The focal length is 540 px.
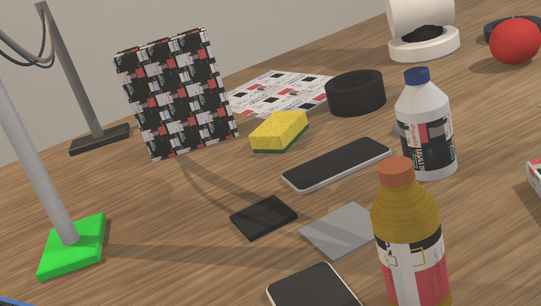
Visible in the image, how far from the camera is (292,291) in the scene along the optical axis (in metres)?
0.551

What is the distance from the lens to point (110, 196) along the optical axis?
897 mm

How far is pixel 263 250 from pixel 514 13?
2.941 feet

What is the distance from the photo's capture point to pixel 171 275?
2.127 feet

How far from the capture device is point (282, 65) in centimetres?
131.6

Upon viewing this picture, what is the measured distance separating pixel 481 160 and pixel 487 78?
283mm

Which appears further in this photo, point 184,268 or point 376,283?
point 184,268

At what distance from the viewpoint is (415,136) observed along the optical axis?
0.660m

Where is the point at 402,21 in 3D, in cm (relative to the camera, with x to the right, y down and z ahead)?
(26.1, -25.8, 105.6)

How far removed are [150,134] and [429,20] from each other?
0.581 meters

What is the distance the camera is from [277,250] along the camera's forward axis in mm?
635

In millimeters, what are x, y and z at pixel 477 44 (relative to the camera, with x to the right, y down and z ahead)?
(420, -220, 1087)

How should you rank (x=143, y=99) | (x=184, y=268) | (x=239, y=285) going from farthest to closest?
(x=143, y=99) → (x=184, y=268) → (x=239, y=285)

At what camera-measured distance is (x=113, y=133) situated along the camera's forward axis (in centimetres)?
114.5

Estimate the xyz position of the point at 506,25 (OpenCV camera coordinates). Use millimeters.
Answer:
(402, -217, 912)

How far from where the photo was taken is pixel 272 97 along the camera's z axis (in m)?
1.128

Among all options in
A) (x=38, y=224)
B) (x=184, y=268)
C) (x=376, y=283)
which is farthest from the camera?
(x=38, y=224)

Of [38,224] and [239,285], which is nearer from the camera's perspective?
[239,285]

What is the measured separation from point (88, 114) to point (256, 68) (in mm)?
438

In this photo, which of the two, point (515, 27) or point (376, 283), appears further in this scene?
point (515, 27)

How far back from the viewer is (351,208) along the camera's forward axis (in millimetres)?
667

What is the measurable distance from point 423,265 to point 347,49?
0.912 metres

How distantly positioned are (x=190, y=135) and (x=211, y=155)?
2.50 inches
